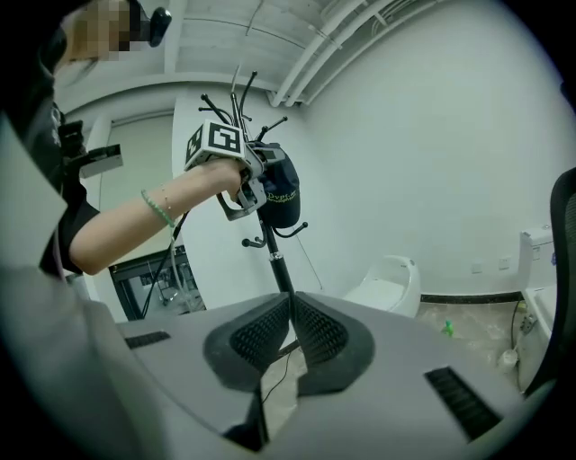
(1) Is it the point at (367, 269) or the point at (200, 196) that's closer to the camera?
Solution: The point at (200, 196), by the look of it.
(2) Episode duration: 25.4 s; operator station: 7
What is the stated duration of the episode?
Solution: The stated duration of the episode is 25.4 s.
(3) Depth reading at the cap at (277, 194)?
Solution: The cap at (277, 194) sits about 36.2 centimetres away.
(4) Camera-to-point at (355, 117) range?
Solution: The depth is 108.7 centimetres.
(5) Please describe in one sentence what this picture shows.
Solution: A wide-angle view from a gripper shows its dark textured jaws in the foreground, a person's extended arm holding a device with black-and-white square markers, and a coat rack and a white chair in a pale-walled room.
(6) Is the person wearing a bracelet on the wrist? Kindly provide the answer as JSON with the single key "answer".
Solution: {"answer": "yes"}
